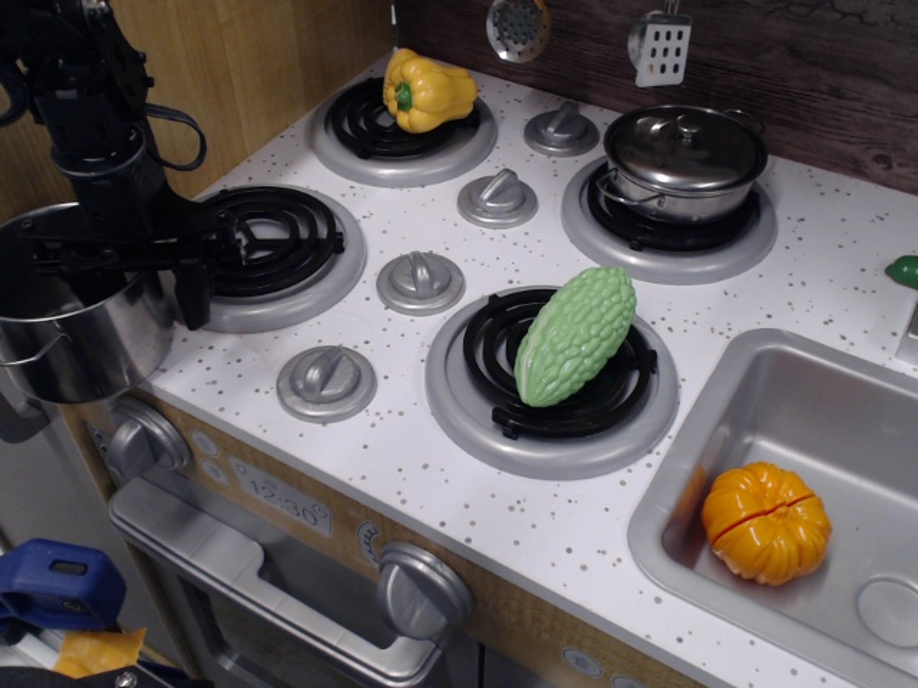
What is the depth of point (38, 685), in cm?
25.5
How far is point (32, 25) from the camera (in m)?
0.301
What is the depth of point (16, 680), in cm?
25.6
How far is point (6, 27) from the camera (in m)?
0.302
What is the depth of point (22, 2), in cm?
29.1
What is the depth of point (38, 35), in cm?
31.1
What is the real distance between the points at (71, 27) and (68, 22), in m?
0.004
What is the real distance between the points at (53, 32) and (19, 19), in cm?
1.5
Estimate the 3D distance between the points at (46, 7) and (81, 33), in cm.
2.2
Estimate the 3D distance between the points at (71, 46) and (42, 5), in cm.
2.4
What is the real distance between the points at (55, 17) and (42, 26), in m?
0.006
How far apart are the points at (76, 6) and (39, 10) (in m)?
0.026
